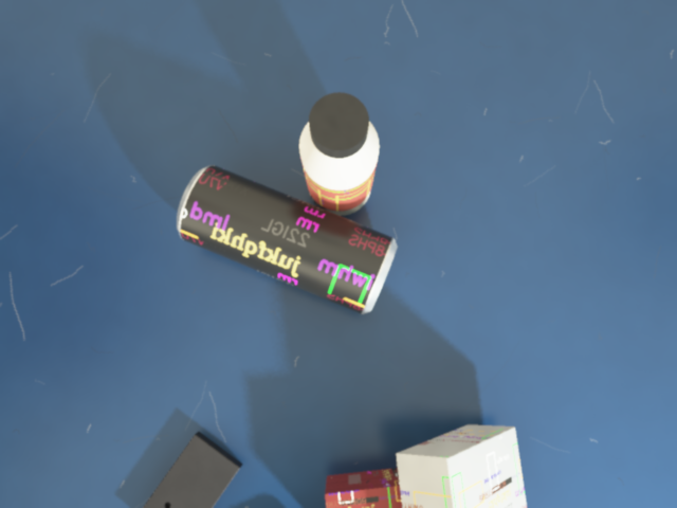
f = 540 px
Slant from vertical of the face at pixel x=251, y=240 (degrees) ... 62
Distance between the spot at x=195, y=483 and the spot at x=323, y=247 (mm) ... 173
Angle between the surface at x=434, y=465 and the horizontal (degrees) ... 43
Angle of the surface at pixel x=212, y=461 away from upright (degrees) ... 90
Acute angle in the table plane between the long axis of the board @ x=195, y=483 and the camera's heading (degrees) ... 37
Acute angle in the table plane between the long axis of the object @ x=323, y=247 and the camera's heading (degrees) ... 65
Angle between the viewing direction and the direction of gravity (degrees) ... 8
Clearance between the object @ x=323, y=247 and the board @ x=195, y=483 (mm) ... 113
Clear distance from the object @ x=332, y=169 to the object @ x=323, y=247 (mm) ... 4
